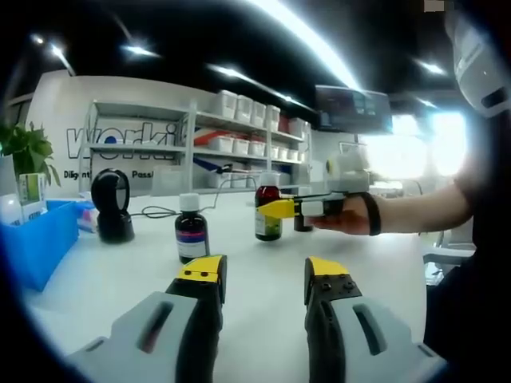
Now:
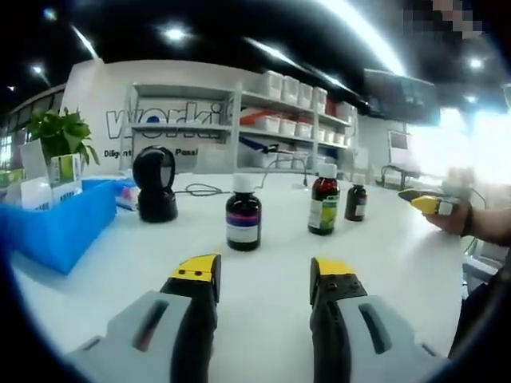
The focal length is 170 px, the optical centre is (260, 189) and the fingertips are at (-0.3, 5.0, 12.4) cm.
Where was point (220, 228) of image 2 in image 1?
[173, 246]
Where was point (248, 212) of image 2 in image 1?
[195, 229]
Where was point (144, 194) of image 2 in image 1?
[103, 216]
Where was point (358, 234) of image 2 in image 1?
[310, 243]
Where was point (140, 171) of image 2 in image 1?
[98, 194]
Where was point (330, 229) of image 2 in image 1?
[275, 236]
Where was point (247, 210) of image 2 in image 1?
[194, 227]
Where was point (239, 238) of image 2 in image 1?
[189, 253]
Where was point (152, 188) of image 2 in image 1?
[109, 210]
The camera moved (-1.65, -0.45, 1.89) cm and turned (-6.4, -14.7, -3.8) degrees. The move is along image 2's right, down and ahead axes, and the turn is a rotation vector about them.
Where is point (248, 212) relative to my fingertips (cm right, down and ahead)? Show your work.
In image 1: (195, 229)
Lens distortion: small
Corrected for the turn = (195, 229) rotated by (6.4, 14.7, 3.8) degrees = (241, 205)
Shift in x = 241 − 248 = -7 px, too small to triangulate
Estimated depth ≈ 20.2 cm
Right of the camera = (x − centre x) × depth ÷ focal length = (248 − 260) × 20.2 ÷ 170 = -1.4 cm
Down from the camera = (y − centre y) × depth ÷ focal length = (212 − 189) × 20.2 ÷ 170 = 2.7 cm
From the fingertips = (right, down, depth) − fingertips = (-1.4, 2.7, 20.2) − (-0.3, 5.0, 12.4) = (-1.1, -2.3, 7.8) cm
Between the fingers? no
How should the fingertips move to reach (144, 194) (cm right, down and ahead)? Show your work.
In image 1: (103, 216)
Lens distortion: too large to triangulate
Estimated depth ≈ 25.6 cm
Right of the camera ≈ -20.9 cm
Down from the camera ≈ 0.9 cm
From the fingertips = (right, down, depth) − fingertips = (-20.9, 0.9, 25.6) − (-0.3, 5.0, 12.4) = (-20.6, -4.1, 13.2) cm
Between the fingers? no
